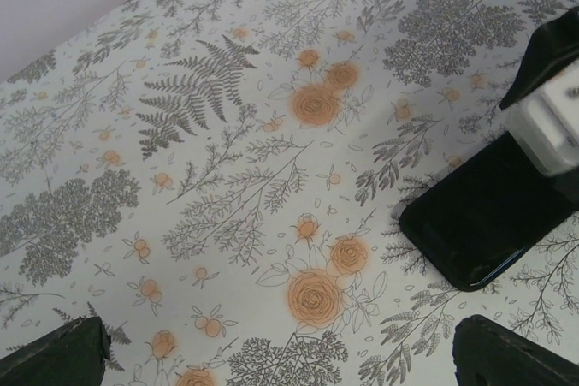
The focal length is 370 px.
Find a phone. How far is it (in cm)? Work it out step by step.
Location: (487, 213)
Edges: (460, 166), (529, 248)
Apparent size = √((529 − 460)² + (248 − 166)²) = 107 px
Physical size ≈ 7.6 cm
Depth = focal length × physical size ÷ apparent size = 370 × 7.6 ÷ 107 = 26.3 cm
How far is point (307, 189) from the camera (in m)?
0.307
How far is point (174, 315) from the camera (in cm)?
27.8
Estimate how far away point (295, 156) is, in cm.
32.0
